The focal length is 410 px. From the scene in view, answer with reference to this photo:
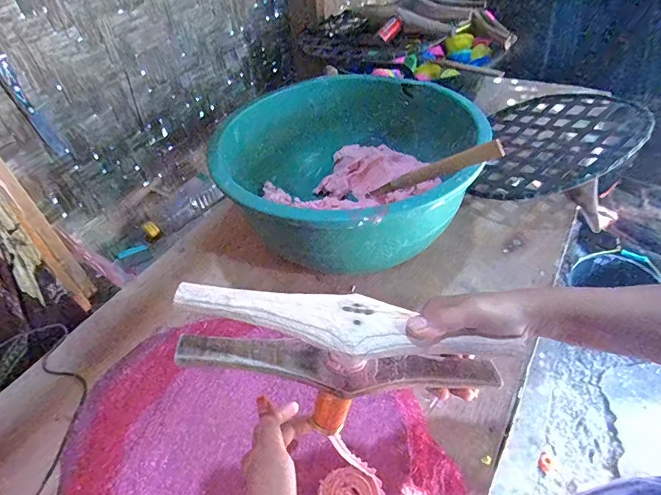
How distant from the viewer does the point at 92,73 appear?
2.463ft

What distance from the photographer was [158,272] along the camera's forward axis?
29.21 inches

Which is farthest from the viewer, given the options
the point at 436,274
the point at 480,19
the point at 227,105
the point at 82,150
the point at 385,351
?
the point at 227,105

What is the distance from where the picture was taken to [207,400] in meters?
0.549

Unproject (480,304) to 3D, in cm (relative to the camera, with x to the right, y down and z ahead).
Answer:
(12.6, 4.8, 34.8)

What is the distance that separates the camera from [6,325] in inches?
24.20

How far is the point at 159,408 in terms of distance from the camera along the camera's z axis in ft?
1.800

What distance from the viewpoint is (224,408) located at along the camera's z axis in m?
0.539

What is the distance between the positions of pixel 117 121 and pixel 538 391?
1.517 m

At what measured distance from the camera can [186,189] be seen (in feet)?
3.195

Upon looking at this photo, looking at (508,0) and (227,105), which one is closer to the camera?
(227,105)

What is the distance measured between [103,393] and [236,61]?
812 mm

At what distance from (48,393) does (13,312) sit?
0.132 m

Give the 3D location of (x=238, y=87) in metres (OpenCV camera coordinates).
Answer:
(-0.237, -0.412, 1.063)

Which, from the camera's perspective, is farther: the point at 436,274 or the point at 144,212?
the point at 144,212

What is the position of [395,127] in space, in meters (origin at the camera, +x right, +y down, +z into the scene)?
(0.136, -0.251, 0.861)

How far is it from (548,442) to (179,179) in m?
1.388

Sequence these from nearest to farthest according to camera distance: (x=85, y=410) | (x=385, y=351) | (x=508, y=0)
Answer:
(x=385, y=351) < (x=85, y=410) < (x=508, y=0)

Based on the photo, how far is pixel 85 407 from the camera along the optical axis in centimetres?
57.4

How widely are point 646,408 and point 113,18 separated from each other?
1.819 meters

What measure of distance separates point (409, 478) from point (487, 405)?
5.54 inches

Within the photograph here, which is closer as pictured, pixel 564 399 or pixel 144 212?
pixel 144 212

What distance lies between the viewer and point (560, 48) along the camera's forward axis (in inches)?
88.13
